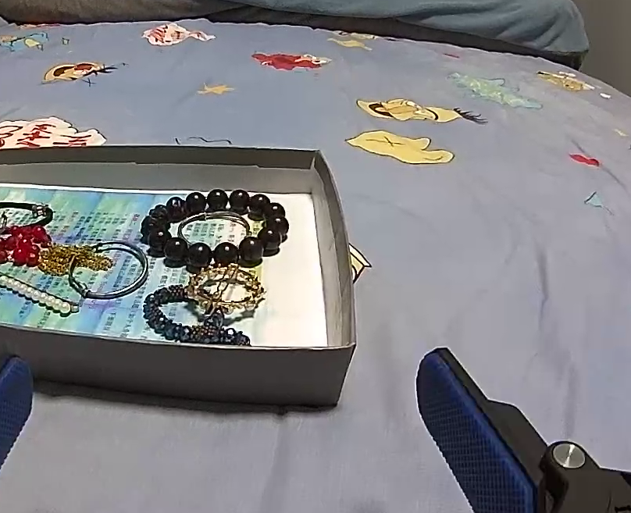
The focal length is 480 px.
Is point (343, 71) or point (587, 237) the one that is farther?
point (343, 71)

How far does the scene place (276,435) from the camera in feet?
0.58

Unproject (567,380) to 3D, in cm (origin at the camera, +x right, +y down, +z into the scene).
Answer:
(12.5, 6.1, 20.7)

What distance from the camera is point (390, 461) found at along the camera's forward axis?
169 mm

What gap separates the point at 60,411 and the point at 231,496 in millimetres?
79

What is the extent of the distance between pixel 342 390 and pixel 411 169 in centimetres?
25.6

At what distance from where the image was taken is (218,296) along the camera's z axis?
243mm

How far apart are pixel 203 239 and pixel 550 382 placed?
211 millimetres

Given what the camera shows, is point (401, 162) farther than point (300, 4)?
No

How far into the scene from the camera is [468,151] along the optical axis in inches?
17.83

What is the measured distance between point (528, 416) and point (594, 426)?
0.04 metres

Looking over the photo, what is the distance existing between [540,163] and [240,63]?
0.48 m

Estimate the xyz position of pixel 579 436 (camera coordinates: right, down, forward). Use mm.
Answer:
(119, 79, 179)

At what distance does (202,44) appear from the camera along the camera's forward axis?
79.7 cm

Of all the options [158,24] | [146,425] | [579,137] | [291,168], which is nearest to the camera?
[146,425]

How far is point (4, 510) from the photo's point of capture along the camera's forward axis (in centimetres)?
12.7

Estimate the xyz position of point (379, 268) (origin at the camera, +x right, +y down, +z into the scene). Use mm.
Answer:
(37, 7, 277)

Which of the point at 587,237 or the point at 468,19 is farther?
the point at 468,19

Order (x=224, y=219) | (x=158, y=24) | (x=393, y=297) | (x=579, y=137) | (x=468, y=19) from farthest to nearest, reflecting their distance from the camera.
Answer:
(x=468, y=19), (x=158, y=24), (x=579, y=137), (x=224, y=219), (x=393, y=297)

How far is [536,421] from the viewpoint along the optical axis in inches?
7.37

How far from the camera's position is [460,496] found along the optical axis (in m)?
0.15

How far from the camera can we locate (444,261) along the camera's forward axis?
0.29 m

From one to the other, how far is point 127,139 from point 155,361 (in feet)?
1.02
